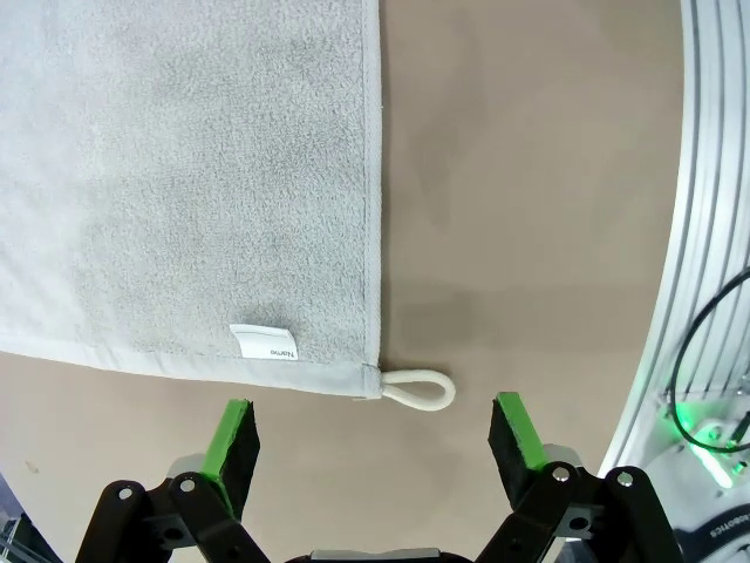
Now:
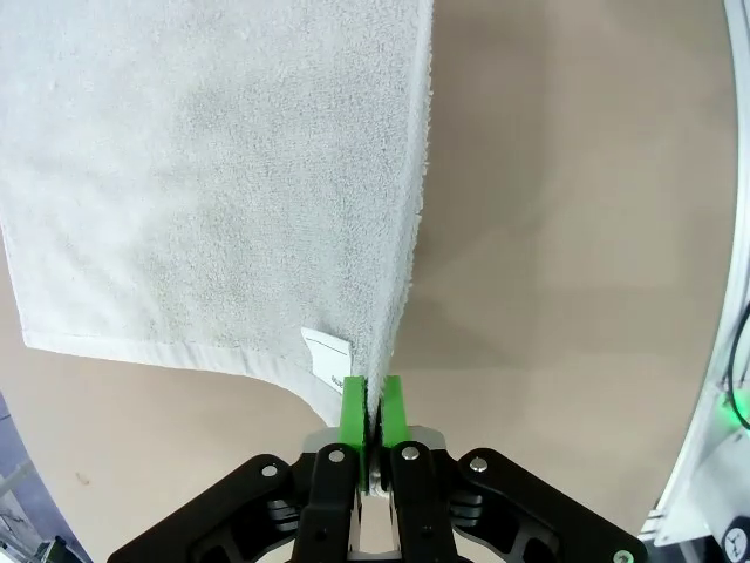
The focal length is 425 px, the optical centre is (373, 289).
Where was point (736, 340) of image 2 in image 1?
[681, 353]
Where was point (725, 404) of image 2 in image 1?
[667, 415]
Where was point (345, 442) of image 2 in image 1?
[199, 471]
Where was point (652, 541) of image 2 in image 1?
hidden
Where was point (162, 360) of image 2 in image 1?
[89, 361]
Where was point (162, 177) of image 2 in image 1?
[77, 189]
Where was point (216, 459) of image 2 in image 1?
[143, 454]
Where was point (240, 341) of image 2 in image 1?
[153, 347]
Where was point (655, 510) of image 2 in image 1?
hidden
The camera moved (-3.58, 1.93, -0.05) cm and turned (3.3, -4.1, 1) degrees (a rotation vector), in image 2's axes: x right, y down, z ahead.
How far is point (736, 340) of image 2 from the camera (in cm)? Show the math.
In image 1: (681, 353)
Lens distortion: too large to triangulate
Estimated depth: about 30.5 cm
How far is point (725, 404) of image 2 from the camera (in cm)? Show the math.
In image 1: (667, 415)
Lens distortion: too large to triangulate
Estimated depth: about 32.1 cm
